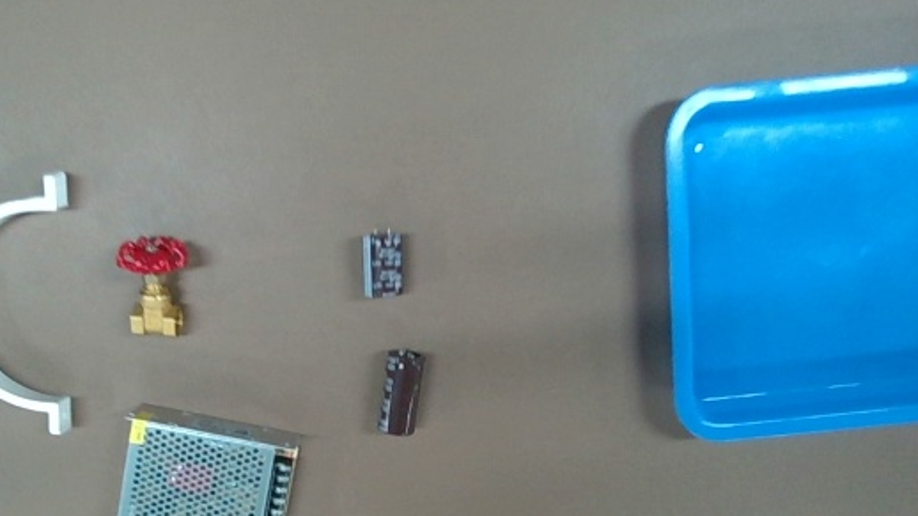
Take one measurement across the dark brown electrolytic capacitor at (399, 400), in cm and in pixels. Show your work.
True size ≈ 6.5 cm
Edges: (395, 433), (407, 350)
Size in the image = √((407 − 395)² + (433 − 350)²) = 84 px
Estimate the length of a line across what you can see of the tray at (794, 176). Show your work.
True size ≈ 26.1 cm
Edges: (793, 80), (805, 431)
Size in the image = √((805 − 793)² + (431 − 80)²) = 351 px
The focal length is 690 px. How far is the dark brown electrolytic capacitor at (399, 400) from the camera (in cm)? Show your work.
Depth = focal length × true size / size in the image = 690 × 6.5 / 84 = 53.4 cm
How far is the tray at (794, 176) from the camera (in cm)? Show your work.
Depth = focal length × true size / size in the image = 690 × 26.1 / 351 = 51.3 cm
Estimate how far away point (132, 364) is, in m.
0.55
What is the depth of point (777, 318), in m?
0.54
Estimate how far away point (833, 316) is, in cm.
53.9
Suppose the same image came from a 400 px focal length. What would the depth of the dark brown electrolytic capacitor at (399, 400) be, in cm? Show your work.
Depth = focal length × true size / size in the image = 400 × 6.5 / 84 = 31.0 cm
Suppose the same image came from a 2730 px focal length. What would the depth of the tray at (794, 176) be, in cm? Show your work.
Depth = focal length × true size / size in the image = 2730 × 26.1 / 351 = 203.0 cm
